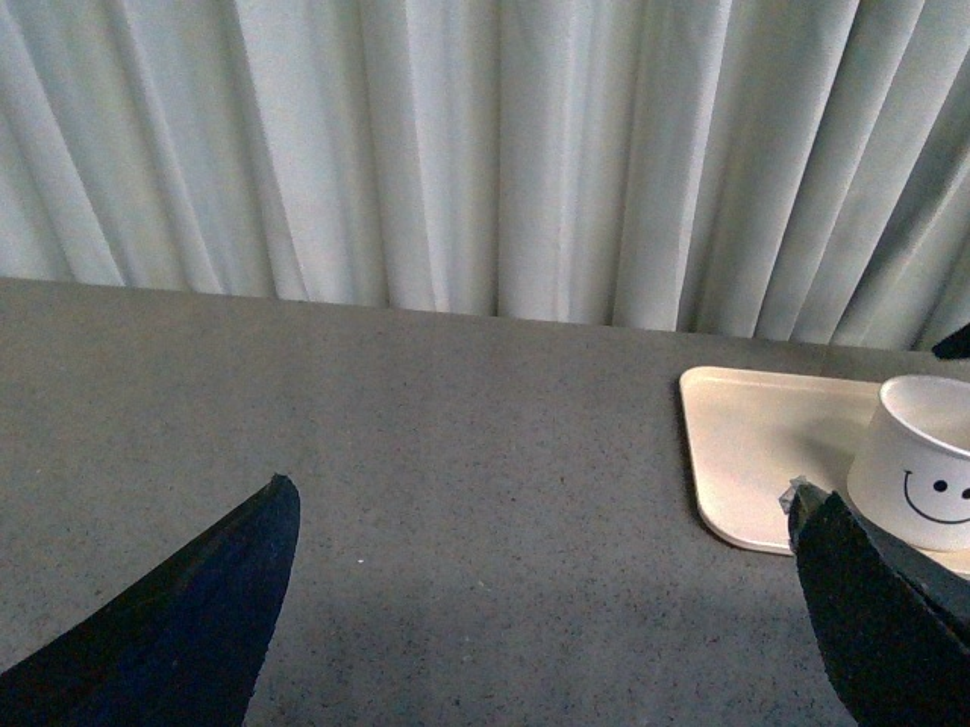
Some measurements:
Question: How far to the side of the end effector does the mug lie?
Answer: Probably 9.9 inches to the right.

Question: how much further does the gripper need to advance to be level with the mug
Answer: I'd say 8.3 inches.

